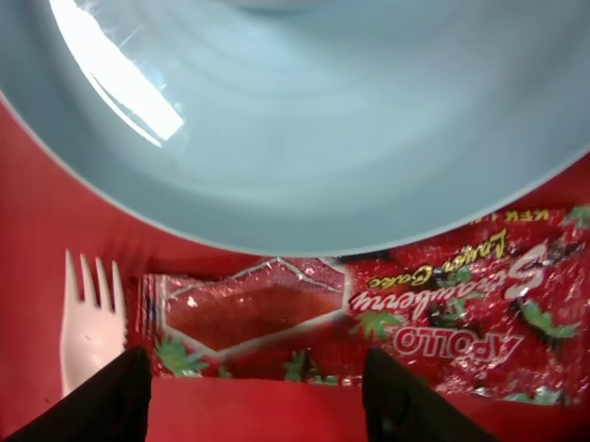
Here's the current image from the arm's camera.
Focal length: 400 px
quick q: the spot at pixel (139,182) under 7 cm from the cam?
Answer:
No.
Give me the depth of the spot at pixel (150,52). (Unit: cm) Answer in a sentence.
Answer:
In camera coordinates, the spot at pixel (150,52) has a depth of 11.3 cm.
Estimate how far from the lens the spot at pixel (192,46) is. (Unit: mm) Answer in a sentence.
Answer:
The spot at pixel (192,46) is at a depth of 112 mm.
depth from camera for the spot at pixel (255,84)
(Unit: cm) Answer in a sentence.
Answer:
Seen from the camera, the spot at pixel (255,84) lies at a depth of 11.3 cm.
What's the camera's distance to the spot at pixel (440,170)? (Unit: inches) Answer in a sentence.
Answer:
The spot at pixel (440,170) appears at a camera distance of 4.2 in.
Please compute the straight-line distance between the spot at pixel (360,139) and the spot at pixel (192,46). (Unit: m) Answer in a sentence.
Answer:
The direct distance between the spot at pixel (360,139) and the spot at pixel (192,46) works out to 0.055 m.
